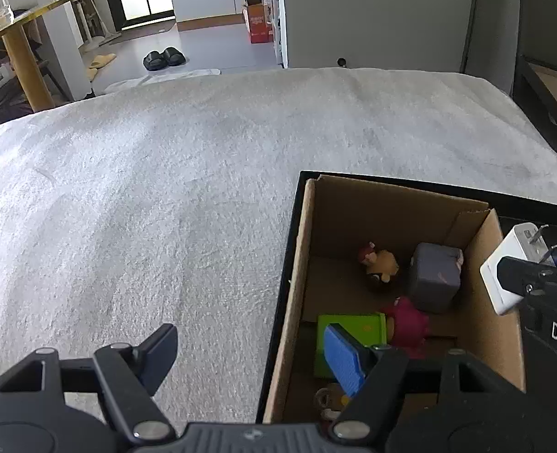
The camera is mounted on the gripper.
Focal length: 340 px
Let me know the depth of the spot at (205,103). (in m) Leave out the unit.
0.547
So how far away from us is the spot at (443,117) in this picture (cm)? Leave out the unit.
49.2
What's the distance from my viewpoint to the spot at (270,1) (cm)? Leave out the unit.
151.4
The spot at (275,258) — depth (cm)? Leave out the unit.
32.2
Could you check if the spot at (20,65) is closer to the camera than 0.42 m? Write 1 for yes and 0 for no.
0
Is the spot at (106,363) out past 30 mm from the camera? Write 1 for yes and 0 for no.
1
